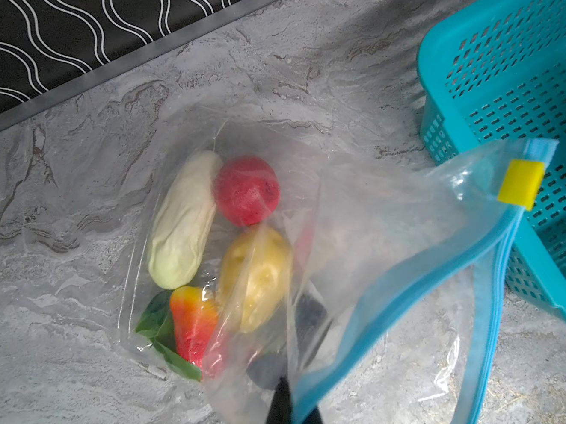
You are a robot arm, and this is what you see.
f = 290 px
Q1. What's the range from the camera to the red round fruit at (246,184) in inches? No need to be exact.
A1. The distance from the camera to the red round fruit at (246,184) is 10 inches.

Q2. would the red round fruit at (246,184) be more than 1.5 inches across
A2. Yes.

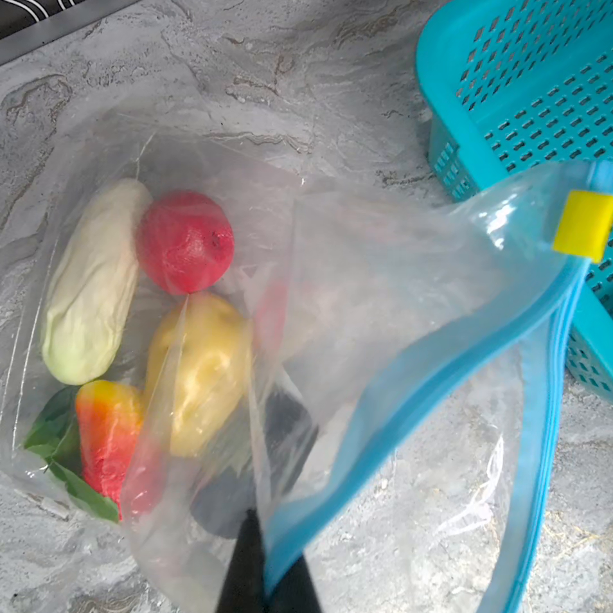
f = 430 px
Q3. What's the range from the camera to the teal basket at (568,64) in inches? No need to be exact.
A3. The distance from the camera to the teal basket at (568,64) is 13 inches.

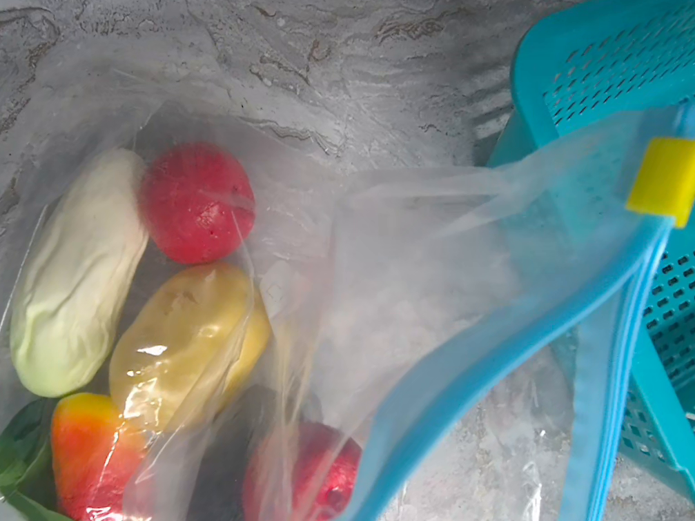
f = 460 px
Q4. What's the range from the camera to the red fruit at (199,205) in inches? No need to be exact.
A4. The distance from the camera to the red fruit at (199,205) is 9 inches.

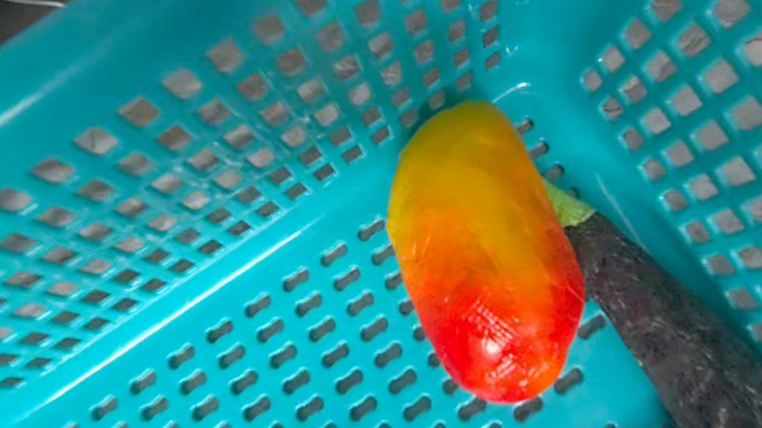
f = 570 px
Q5. What's the range from the camera to the orange-red fruit at (483,252) in inches? No need to be exact.
A5. The distance from the camera to the orange-red fruit at (483,252) is 6 inches.

